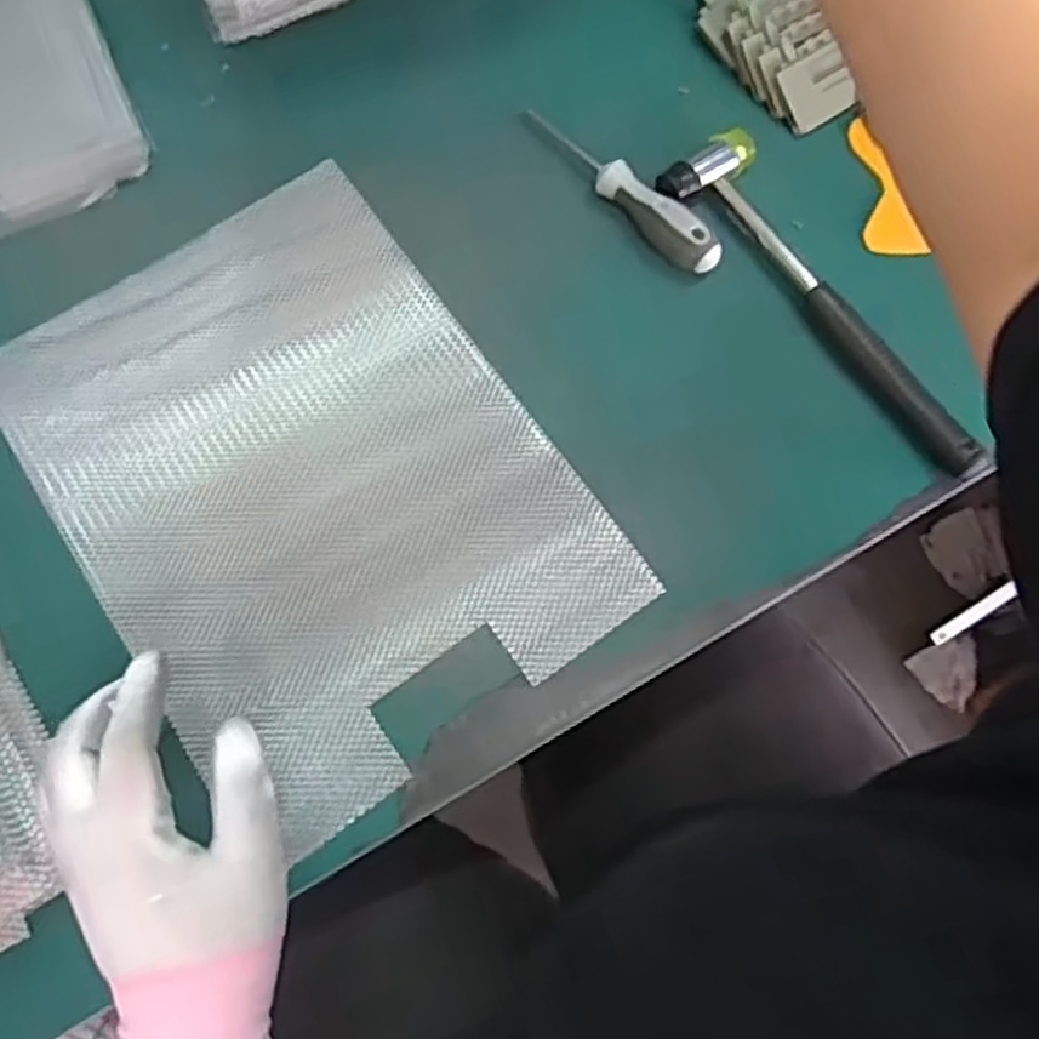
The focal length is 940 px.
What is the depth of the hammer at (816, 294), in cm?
54.7
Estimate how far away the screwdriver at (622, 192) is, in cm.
56.7
